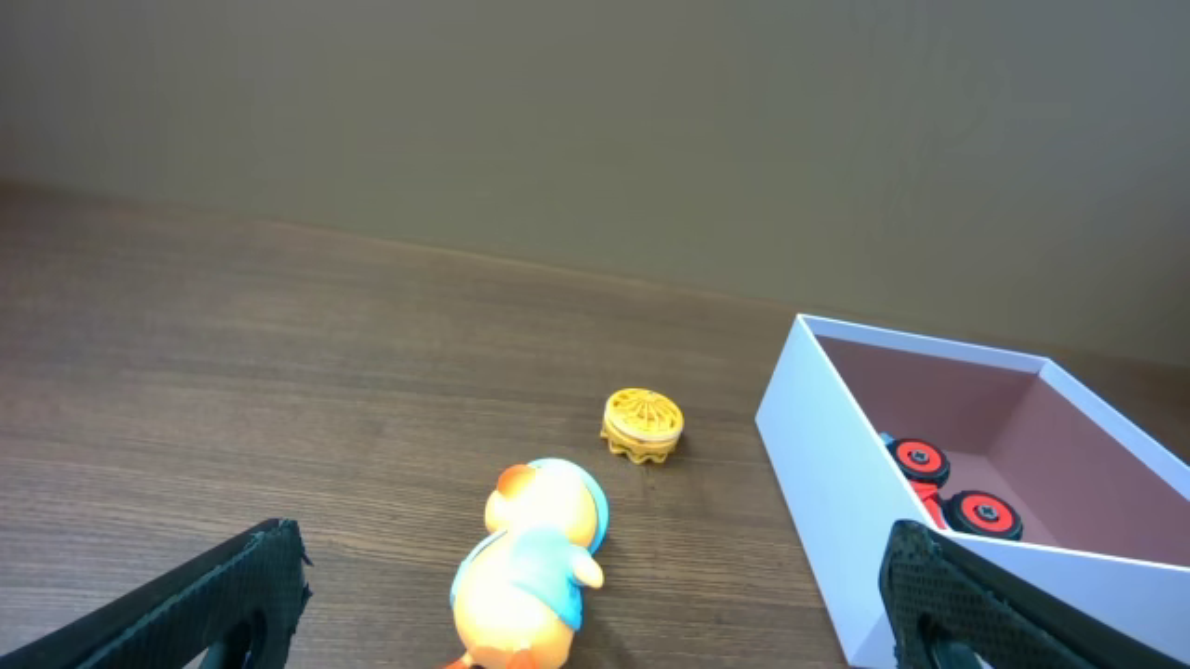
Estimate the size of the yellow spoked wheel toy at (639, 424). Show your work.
Physical size ≈ 4.8 cm
Opposite edges: (605, 410), (675, 440)
Apparent size = √((675 - 605)² + (440 - 410)²) = 76 px
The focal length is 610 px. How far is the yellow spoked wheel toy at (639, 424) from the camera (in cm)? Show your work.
Distance from the camera = focal length × physical size / apparent size = 610 × 4.8 / 76 = 38.5 cm
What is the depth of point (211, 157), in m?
0.565
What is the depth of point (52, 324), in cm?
39.1
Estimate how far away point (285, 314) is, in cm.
45.1
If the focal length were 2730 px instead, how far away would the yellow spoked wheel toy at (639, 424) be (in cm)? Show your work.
Distance from the camera = focal length × physical size / apparent size = 2730 × 4.8 / 76 = 172.4 cm
